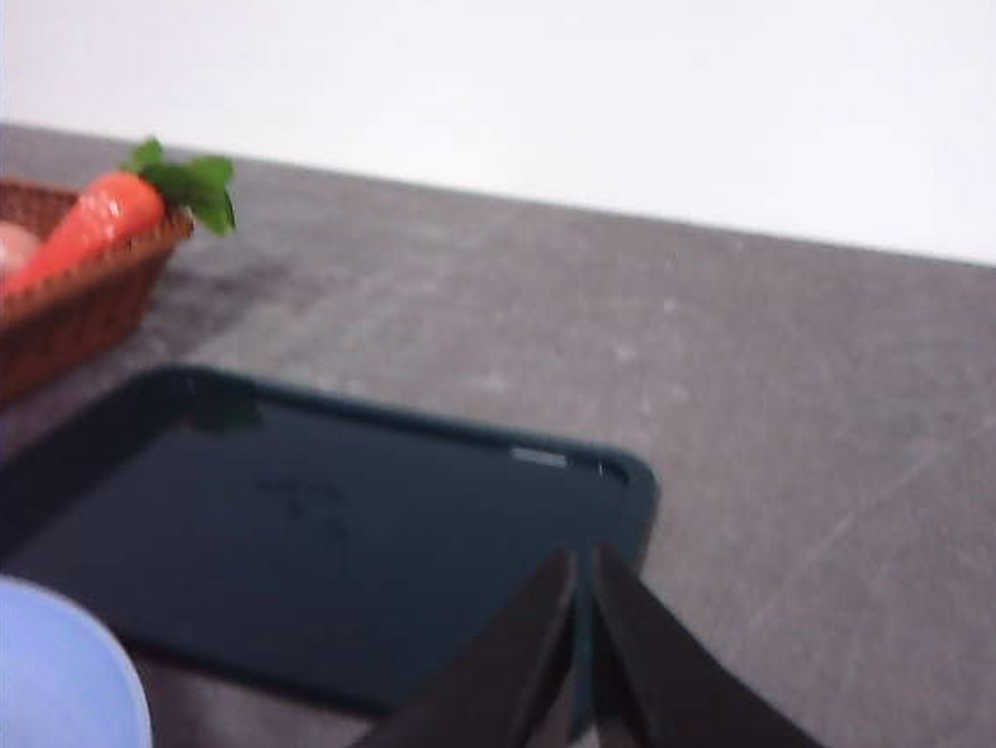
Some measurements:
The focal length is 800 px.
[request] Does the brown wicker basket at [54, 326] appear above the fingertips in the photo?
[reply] yep
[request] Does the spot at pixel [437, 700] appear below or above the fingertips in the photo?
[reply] below
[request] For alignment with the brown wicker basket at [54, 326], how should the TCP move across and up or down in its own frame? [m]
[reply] left: 0.253, down: 0.045
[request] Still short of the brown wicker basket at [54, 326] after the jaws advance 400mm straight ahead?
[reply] nope
